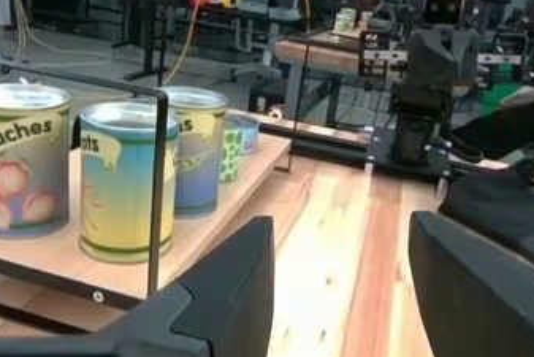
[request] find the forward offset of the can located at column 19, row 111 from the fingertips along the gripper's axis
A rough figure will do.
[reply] 23 centimetres
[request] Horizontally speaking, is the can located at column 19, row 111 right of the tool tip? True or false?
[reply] false
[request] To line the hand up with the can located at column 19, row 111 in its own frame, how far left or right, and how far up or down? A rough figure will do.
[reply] left: 20 centimetres / down: 4 centimetres
